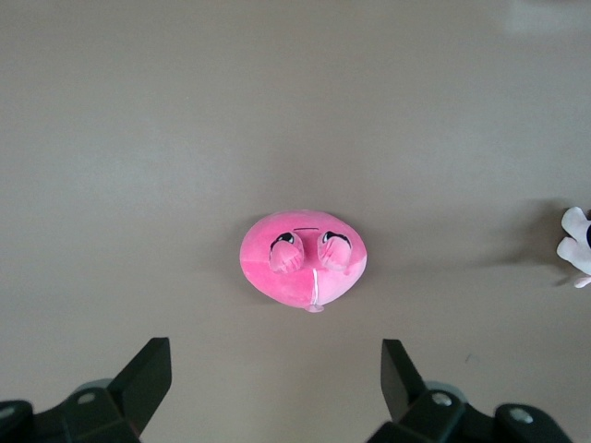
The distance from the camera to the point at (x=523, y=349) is six hundred fifty-eight millimetres.
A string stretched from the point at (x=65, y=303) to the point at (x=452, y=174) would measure seven hundred twelve millimetres.
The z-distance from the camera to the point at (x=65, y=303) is six hundred sixteen millimetres.
